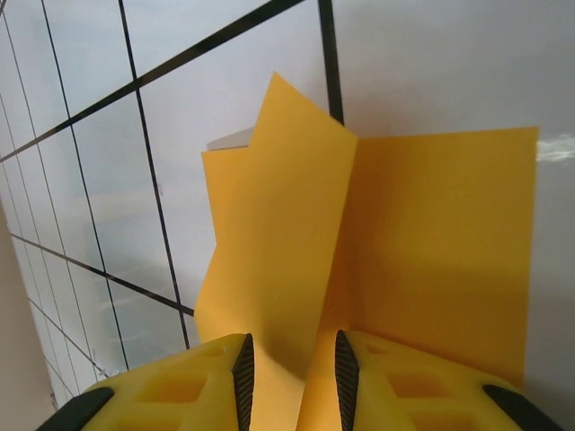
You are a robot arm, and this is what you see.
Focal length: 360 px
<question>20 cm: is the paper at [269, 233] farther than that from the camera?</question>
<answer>No</answer>
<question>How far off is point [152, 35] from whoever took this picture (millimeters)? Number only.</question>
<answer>130</answer>
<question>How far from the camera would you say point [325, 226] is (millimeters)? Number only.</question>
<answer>81</answer>
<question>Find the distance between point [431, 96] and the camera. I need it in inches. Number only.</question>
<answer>2.6</answer>
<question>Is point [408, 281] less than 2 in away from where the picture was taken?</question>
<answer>No</answer>
